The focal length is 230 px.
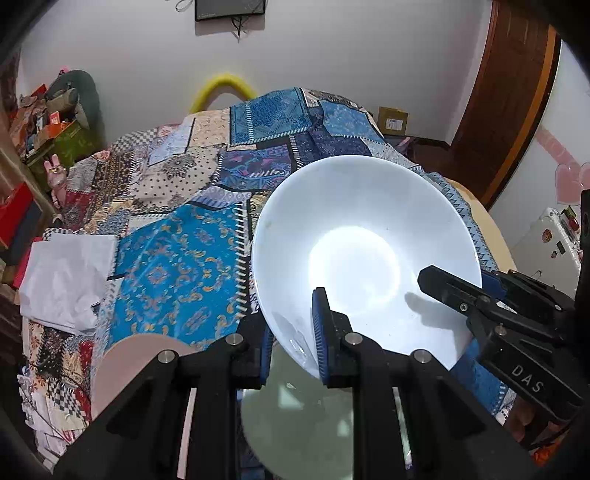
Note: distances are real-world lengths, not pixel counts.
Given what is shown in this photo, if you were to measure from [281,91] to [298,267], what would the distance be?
732 millimetres

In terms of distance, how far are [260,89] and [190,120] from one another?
79.5 centimetres

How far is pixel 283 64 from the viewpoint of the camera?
44.03 inches

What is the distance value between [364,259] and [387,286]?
0.084ft

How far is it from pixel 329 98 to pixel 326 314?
30.23 inches

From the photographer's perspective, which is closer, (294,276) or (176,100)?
(294,276)

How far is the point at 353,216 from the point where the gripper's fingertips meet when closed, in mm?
72

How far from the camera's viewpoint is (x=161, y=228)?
0.998 feet

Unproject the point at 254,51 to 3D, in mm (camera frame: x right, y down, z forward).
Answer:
(-249, -1132, 1009)

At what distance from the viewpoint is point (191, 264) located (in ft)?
0.958

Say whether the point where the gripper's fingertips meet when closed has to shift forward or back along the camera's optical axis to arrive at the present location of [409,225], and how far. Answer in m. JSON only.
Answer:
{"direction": "forward", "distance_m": 0.025}

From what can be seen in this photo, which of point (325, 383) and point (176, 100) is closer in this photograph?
point (325, 383)

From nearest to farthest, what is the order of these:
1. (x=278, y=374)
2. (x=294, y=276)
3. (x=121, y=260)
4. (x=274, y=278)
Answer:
(x=274, y=278) → (x=294, y=276) → (x=278, y=374) → (x=121, y=260)

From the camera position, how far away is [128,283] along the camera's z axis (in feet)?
0.828

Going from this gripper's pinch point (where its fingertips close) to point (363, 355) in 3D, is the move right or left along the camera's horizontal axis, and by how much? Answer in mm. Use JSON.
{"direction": "right", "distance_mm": 23}

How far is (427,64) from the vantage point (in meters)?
1.165

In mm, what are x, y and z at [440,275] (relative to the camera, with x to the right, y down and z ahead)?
(88, 22, 116)

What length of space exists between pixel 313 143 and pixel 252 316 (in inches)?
21.08

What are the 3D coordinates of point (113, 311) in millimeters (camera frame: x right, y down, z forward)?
(-250, 100, 225)

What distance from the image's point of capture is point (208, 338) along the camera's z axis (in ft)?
0.756

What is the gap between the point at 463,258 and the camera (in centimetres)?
12.6

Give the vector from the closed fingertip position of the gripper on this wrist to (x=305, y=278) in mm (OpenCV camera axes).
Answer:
(6, -11, 7)

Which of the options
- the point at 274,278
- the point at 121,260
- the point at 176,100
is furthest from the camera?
the point at 176,100

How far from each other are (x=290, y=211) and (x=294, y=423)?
7.83 inches

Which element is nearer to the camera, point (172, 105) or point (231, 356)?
point (231, 356)

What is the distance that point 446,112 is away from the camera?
1.560 metres

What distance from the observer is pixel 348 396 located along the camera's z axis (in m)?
0.188
